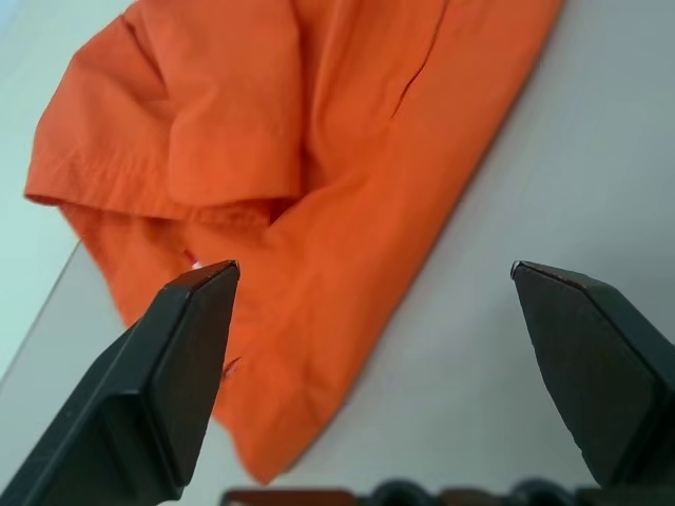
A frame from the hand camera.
- Tell me if the point at (267, 144) is nearer to the camera than 400 millimeters.
(1) No
(2) Yes
- (2)
- What's the depth to the point at (321, 183)?
(1) 183 millimeters
(2) 63 millimeters
(3) 129 millimeters
(4) 90 millimeters
- (1)
- ok so the point at (265, 174) and the point at (354, 277), which one is further away from the camera in this shot
(1) the point at (354, 277)
(2) the point at (265, 174)
- (2)
